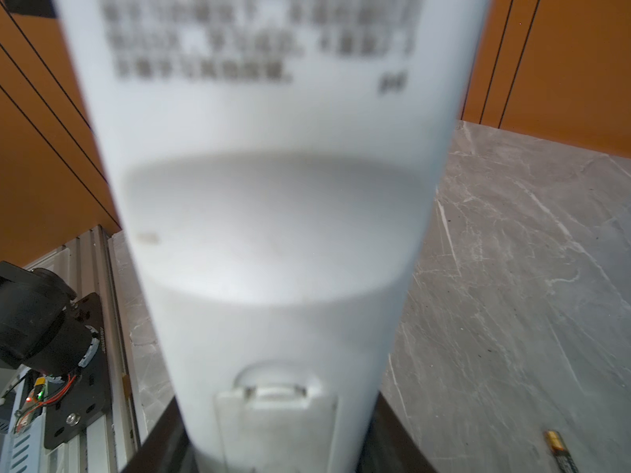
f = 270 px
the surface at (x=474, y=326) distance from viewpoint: 30.3 centimeters
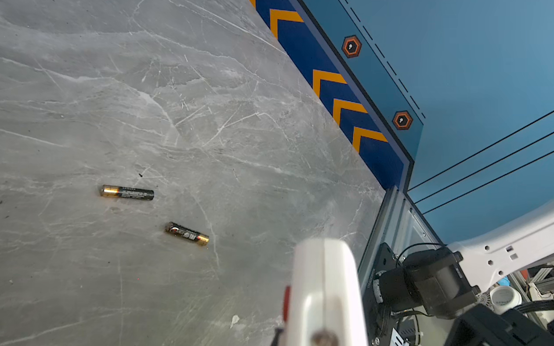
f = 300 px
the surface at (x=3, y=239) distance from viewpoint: 24.8 centimeters
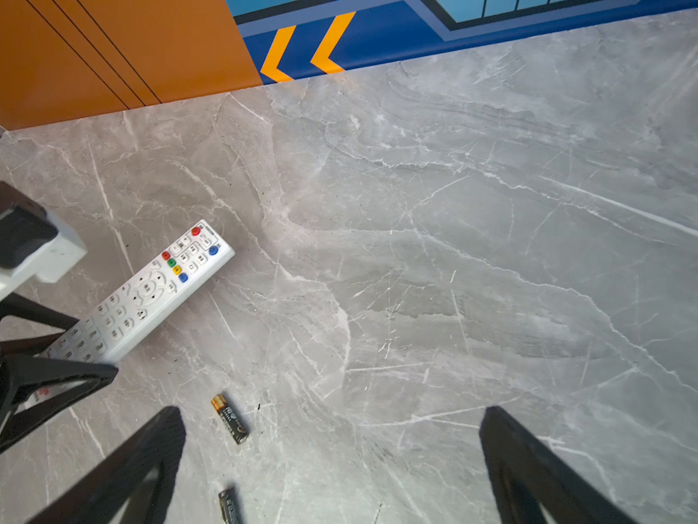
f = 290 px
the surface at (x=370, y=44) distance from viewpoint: 40.7 centimeters
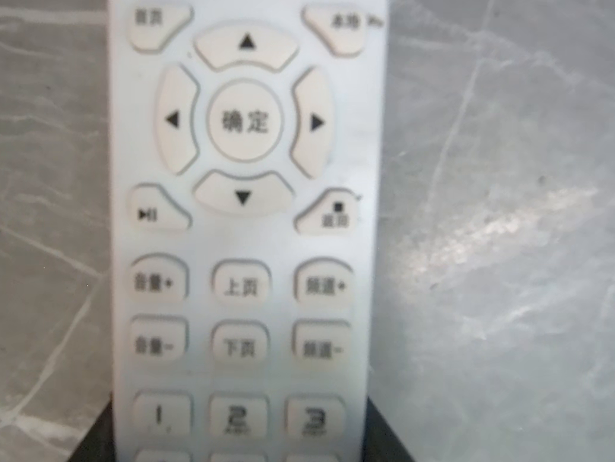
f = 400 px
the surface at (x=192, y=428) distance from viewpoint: 7.4 centimeters
